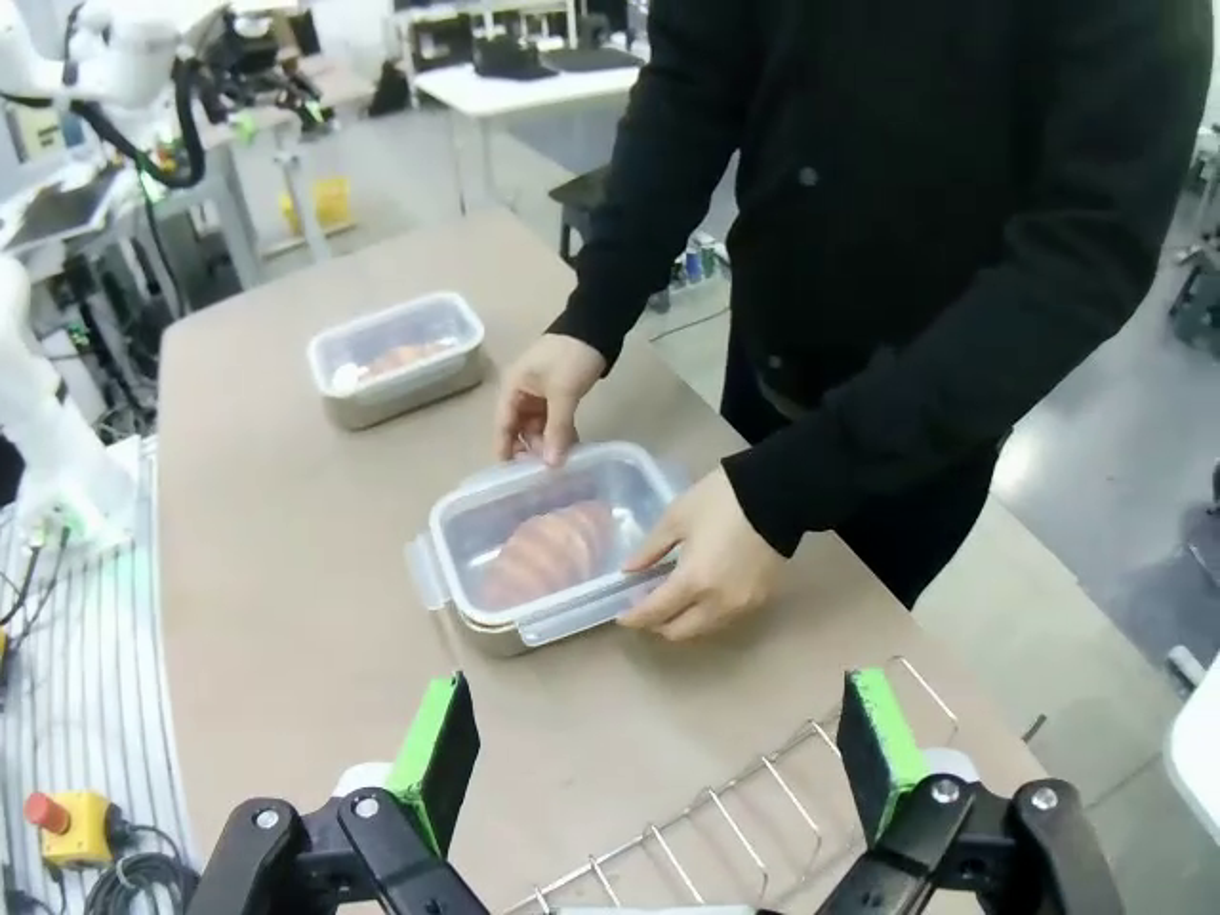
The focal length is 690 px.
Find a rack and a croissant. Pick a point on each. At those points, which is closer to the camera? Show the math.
Rack: at (650, 856), depth ≈ 41.1 cm
Croissant: at (553, 553), depth ≈ 55.0 cm
Comparison: 41.1 < 55.0
Answer: rack
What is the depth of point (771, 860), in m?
0.402
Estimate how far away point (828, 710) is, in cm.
47.7
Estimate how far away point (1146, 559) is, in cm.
149.6
